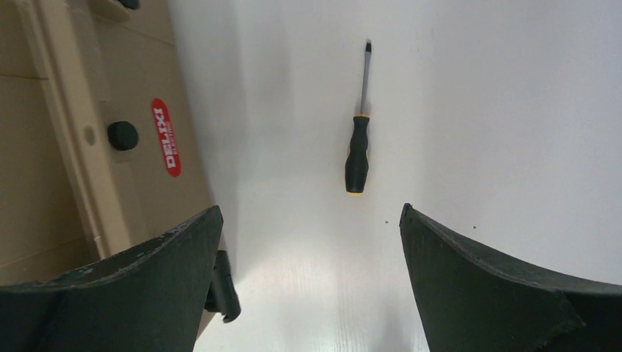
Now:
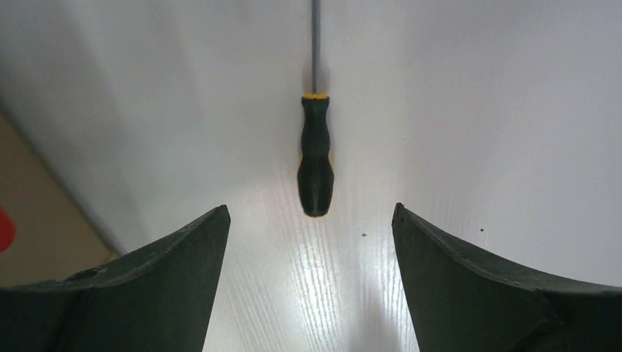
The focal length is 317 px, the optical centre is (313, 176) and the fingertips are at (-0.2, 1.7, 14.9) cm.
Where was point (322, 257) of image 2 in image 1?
[355, 230]
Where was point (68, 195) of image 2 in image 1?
[201, 166]
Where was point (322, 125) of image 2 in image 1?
[364, 132]
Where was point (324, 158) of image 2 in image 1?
[363, 152]
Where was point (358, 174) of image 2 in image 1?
[384, 171]
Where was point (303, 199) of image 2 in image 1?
[347, 179]
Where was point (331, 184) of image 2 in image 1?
[366, 171]
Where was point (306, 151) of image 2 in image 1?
[352, 147]
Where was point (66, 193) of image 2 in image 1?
[200, 165]
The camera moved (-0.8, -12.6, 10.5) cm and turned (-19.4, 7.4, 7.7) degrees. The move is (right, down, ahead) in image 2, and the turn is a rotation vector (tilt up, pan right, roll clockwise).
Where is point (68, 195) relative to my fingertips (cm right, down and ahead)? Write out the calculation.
Same point in image 1: (201, 166)
Lens distortion: small
Without the rotation = (201, 166) rotated by (19.4, -7.4, -7.7) degrees = (135, 70)
Shift in y = 70 - 195 = -125 px
Pixels from centre = 70 - 176 = -106 px
Depth = (focal length * move down - pixels from centre * move ahead) / shift = (317 * (-12.6) - (-106) * 10.5) / (-125) = (-3994.2 - (-1113)) / (-125) = -2881.2 / (-125) = 23.0 cm
Right of the camera ≈ -18.0 cm
Down from the camera ≈ 1.4 cm
From the fingertips = (right, down, depth) - fingertips = (-18.0, 1.4, 23.0) - (-0.2, 1.7, 14.9) = (-17.8, -0.3, 8.1) cm
Is that point where the fingertips would close? no
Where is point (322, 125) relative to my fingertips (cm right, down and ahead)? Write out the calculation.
Same point in image 1: (364, 132)
Lens distortion: small
Without the rotation = (364, 132) rotated by (19.4, -7.4, -7.7) degrees = (311, 9)
Shift in y = 9 - 125 = -116 px
Pixels from centre = 9 - 176 = -167 px
Depth = (focal length * move down - pixels from centre * move ahead) / shift = (317 * (-12.6) - (-167) * 10.5) / (-116) = (-3994.2 - (-1753.5)) / (-116) = -2240.7 / (-116) = 19.3 cm
Right of the camera = (x - centre x) * depth / focal length = (322 - 313) * 19.3 / 317 = 0.5 cm
Down from the camera = (y - centre y) * depth / focal length = (125 - 176) * 19.3 / 317 = -3.1 cm
From the fingertips = (right, down, depth) - fingertips = (0.5, -3.1, 19.3) - (-0.2, 1.7, 14.9) = (0.7, -4.8, 4.4) cm
Is that point where the fingertips would close? no
